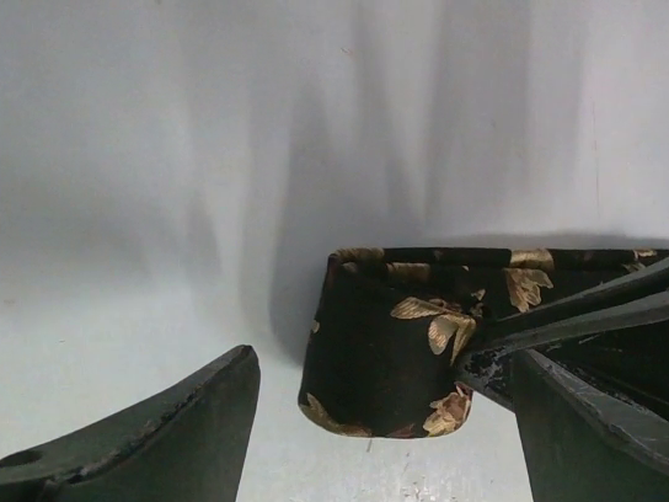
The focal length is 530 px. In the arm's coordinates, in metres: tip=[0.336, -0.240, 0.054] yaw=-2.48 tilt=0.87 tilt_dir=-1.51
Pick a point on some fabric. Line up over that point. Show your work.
Fabric: pixel (408, 298)
Where the gripper would land: (365, 352)
Offset right in the image ~ 0.013 m
Offset up in the image ~ 0.015 m
Image right, in the arm's axes = (cos(yaw), sin(yaw)) = (cos(-2.48), sin(-2.48)) = (-0.789, -0.614)
Image up, in the arm's axes = (-sin(yaw), cos(yaw)) = (0.614, -0.789)
Move = offset right * image right + offset up * image up = 0.013 * (-0.789, -0.614) + 0.015 * (0.614, -0.789) = (-0.001, -0.020) m
New position = tip + move = (0.336, -0.240) + (-0.001, -0.020) = (0.335, -0.260) m
Length of the move = sqrt((-0.001)**2 + (-0.020)**2) = 0.02002 m
Already lined up (within 0.02 m)? 0.02002 >= 0.02, so no
